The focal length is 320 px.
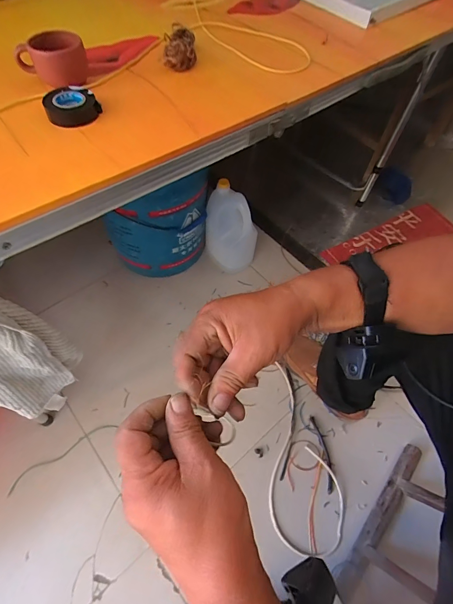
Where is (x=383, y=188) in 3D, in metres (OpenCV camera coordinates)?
(0.526, -0.378, 1.079)

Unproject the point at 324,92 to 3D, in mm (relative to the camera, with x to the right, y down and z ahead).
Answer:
(144, -308, 474)

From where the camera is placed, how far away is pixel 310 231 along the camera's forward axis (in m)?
1.005

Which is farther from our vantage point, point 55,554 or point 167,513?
point 55,554

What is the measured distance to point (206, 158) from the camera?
0.420m

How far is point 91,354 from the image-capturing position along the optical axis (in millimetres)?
776

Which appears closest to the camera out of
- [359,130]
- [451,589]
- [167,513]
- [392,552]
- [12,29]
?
[167,513]

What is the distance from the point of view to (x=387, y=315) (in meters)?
0.303

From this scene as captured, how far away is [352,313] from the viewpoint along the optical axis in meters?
0.299

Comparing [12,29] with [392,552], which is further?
[392,552]

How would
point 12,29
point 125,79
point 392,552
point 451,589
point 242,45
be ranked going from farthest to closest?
point 392,552
point 12,29
point 242,45
point 125,79
point 451,589

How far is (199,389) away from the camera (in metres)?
0.257

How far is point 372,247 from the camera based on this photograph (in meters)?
0.997

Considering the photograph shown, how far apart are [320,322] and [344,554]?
57.0cm

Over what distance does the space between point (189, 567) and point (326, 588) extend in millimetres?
113

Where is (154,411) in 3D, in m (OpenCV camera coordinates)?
(-0.055, 0.084, 0.247)

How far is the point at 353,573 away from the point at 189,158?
29.79 inches

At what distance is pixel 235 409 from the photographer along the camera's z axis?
0.276 metres

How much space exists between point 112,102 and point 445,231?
1052mm

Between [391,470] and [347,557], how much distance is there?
0.641 ft

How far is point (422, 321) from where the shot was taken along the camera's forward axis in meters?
0.307

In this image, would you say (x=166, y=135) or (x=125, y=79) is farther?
(x=125, y=79)

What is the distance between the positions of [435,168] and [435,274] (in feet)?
3.626
